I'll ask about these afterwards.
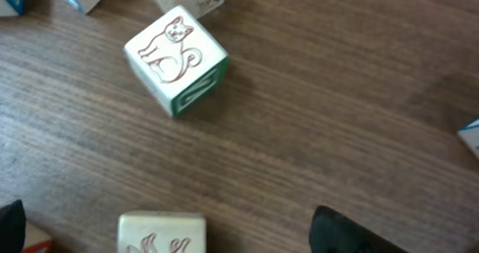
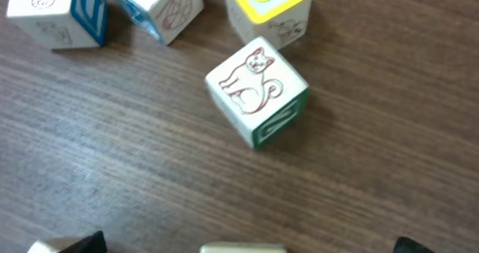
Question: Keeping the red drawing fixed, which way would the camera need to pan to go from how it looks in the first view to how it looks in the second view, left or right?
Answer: left

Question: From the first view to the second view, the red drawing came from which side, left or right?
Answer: left

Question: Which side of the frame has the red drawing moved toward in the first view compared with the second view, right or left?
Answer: left

